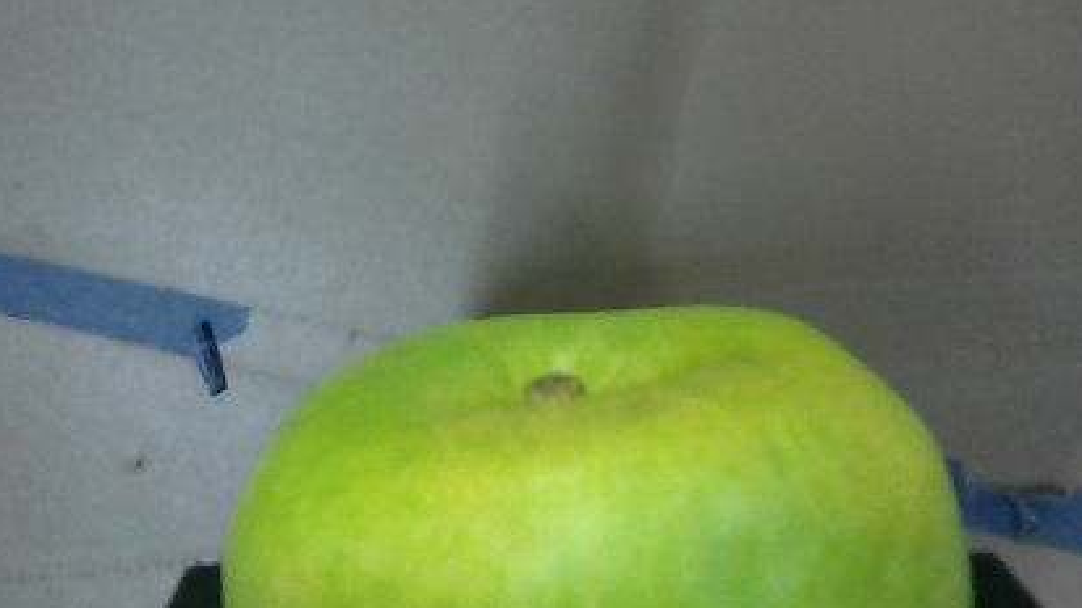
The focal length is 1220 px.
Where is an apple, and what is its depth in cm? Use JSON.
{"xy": [614, 549], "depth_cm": 12.1}
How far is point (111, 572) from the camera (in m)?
0.20
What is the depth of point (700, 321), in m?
0.16
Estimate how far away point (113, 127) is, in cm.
18.8
